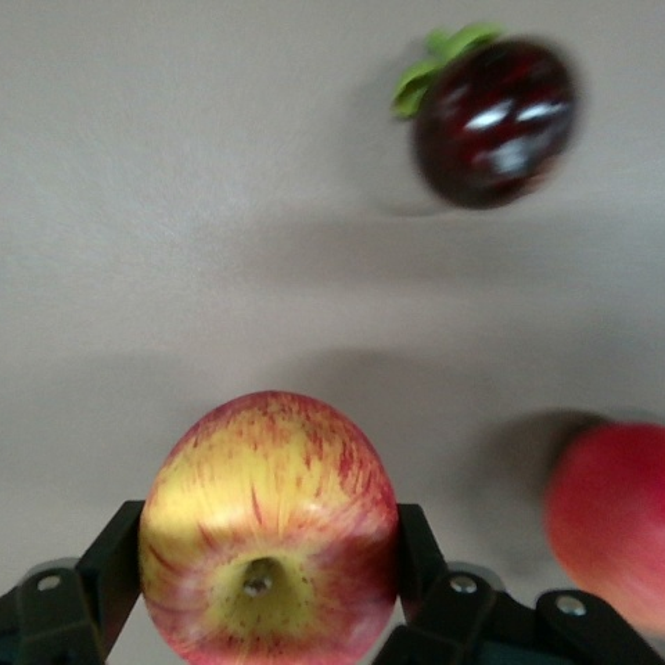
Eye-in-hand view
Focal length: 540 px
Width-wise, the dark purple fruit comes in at 2 inches.
